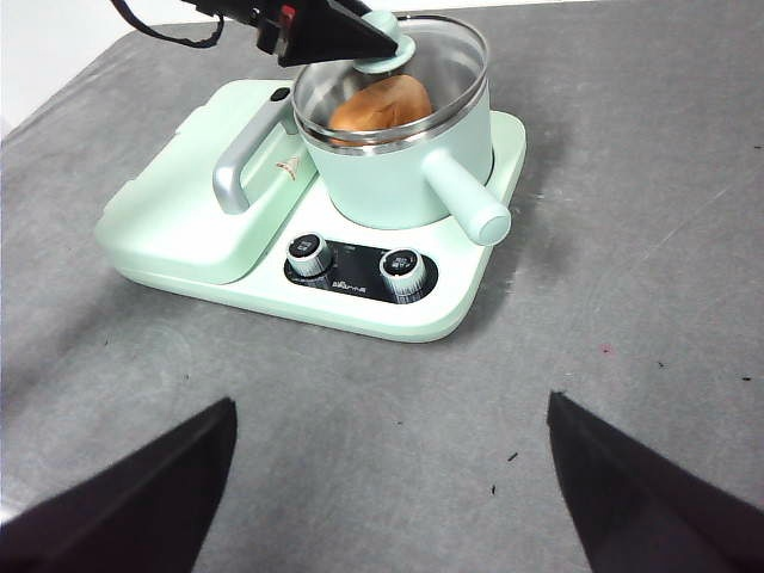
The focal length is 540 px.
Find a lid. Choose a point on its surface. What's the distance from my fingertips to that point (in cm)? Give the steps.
Where the fingertips would meet: pixel (395, 414), depth ≈ 12.3 cm
Lid: pixel (449, 60), depth ≈ 44.5 cm
Ahead = object depth - fingertip depth = 44.5 - 12.3 = 32.2 cm
Right of the fingertips ≈ 4.7 cm
Down from the fingertips ≈ -21.5 cm
Distance = √(ahead² + right² + down²) = √(32.2² + 4.7² + (-21.5)²) = 39.0 cm
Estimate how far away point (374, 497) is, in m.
0.371
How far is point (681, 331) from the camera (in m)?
0.394
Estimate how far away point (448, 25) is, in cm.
43.8
